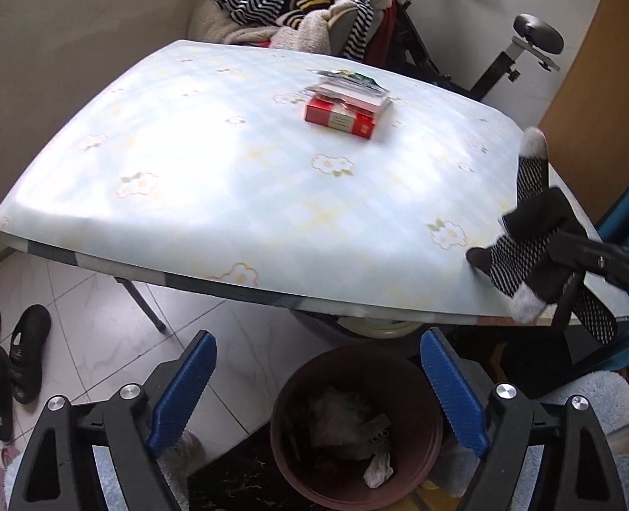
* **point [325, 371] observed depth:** 18.3 in
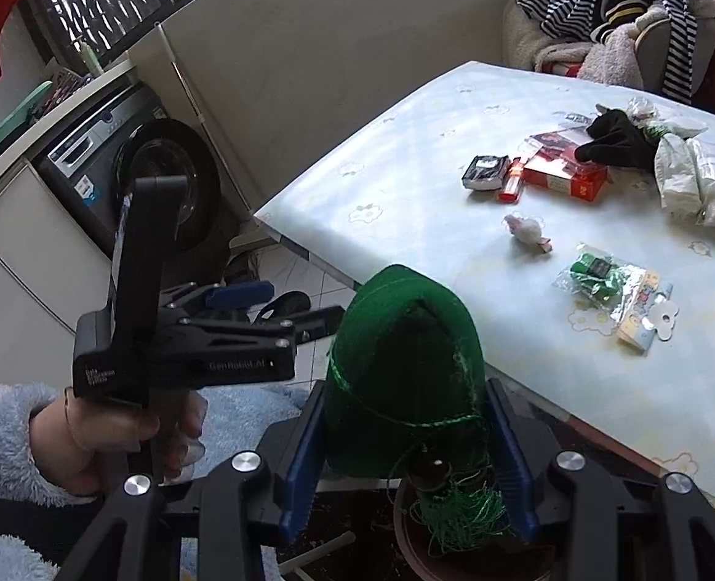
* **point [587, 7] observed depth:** 23.9 in
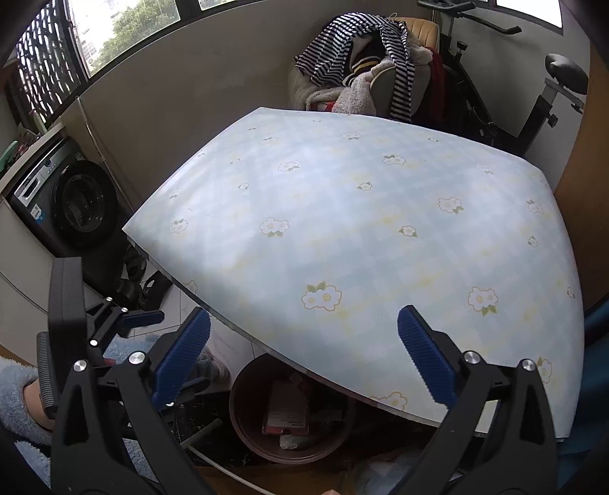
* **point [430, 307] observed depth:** 9.0 in
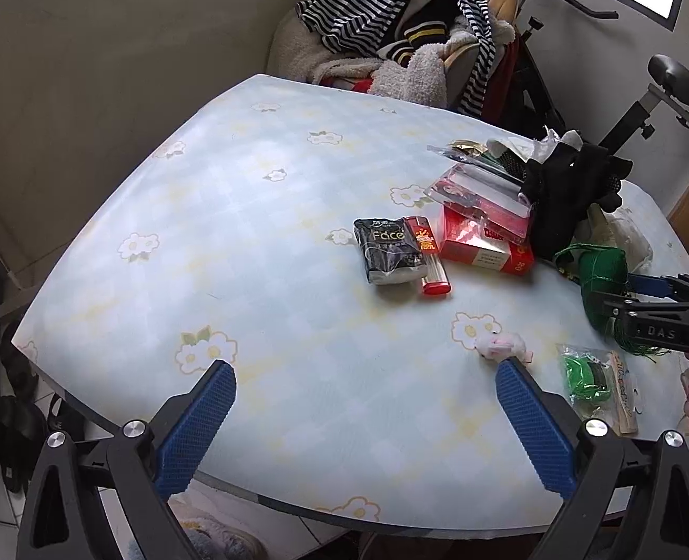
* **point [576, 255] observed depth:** 10.0 in
